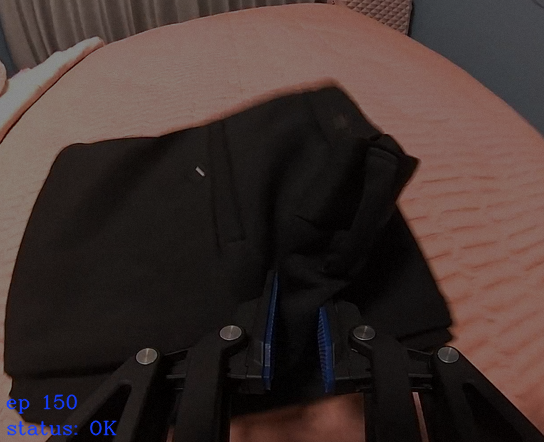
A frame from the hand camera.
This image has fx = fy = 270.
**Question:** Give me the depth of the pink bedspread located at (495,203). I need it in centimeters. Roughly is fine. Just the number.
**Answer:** 21

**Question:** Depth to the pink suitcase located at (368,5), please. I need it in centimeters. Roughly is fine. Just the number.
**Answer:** 101

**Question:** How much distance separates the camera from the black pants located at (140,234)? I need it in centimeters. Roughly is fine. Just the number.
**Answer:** 20

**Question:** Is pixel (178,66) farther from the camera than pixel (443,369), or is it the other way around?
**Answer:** pixel (178,66)

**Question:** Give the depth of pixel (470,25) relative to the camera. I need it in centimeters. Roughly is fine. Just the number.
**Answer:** 73

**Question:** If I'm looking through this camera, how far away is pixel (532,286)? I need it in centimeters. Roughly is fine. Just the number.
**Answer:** 15

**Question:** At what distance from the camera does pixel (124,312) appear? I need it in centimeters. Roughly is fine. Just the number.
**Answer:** 16

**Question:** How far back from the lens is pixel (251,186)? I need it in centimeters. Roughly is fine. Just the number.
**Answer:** 19

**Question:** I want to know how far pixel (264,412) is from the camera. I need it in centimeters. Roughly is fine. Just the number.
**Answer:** 13

